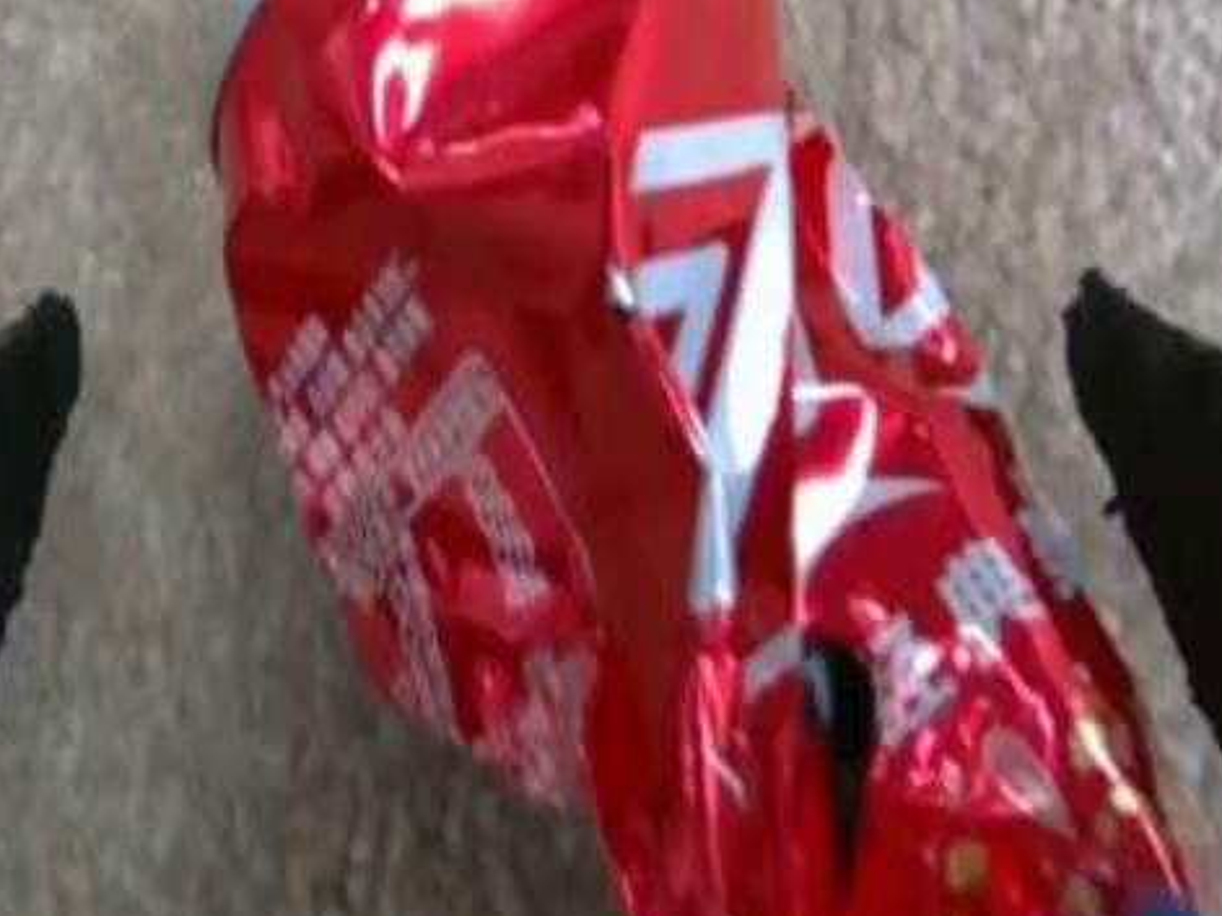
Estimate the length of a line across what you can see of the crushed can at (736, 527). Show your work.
Physical size ≈ 5.8 cm
Edges: (390, 692), (995, 405)
Apparent size = √((995 - 390)² + (692 - 405)²) = 670 px
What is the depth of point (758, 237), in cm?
8.8
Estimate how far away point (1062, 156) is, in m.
0.143
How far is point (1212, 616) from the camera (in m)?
0.105
